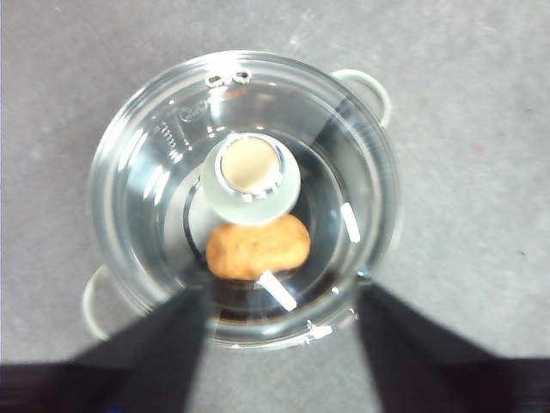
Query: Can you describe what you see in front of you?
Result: I'm looking down at a shiny, silver or clear pot-like vessel with two pale handles, resting on a grey speckled surface. Within its outline are a pale round piece with a beige centre and an orange-brown lump. The dark, blurry fingers of my gripper show at the bottom of the view.
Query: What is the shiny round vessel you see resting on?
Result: It is resting on a grey speckled surface.
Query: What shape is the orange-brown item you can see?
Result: It is an elongated oval with rounded ends.
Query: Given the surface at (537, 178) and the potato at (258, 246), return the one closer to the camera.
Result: the potato at (258, 246)
